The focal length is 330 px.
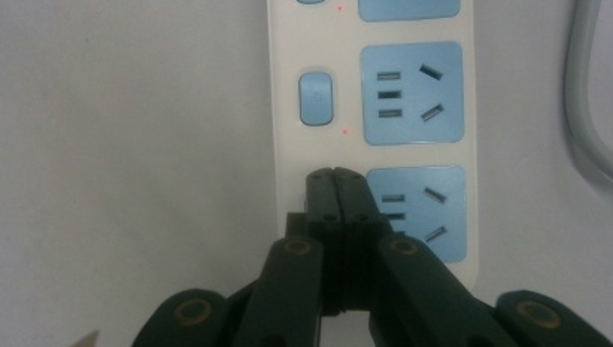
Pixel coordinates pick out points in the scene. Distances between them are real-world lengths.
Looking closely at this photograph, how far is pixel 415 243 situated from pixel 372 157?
0.045 metres

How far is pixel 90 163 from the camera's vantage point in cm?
14.5

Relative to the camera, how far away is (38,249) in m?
0.148

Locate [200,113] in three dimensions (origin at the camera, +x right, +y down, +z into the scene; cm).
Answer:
(-4.7, -2.6, 14.3)

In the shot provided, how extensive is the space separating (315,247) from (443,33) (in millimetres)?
87

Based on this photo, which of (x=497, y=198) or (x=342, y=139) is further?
(x=497, y=198)

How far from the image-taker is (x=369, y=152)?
0.113m

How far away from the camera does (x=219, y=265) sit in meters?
0.146

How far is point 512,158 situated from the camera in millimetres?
140

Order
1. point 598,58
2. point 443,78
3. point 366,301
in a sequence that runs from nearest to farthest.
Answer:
point 366,301, point 443,78, point 598,58

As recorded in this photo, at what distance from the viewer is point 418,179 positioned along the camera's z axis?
11.2 cm

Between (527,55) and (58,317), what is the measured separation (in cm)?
24.0

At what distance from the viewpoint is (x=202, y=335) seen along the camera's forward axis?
51 millimetres

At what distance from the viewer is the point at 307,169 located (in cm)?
11.4

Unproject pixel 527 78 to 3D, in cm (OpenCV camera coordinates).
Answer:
(9.4, -4.1, 13.8)

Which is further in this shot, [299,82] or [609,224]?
[609,224]

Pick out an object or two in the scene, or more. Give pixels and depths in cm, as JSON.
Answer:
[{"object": "power strip", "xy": [384, 99], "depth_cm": 11.1}]

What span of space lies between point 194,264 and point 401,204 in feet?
0.312
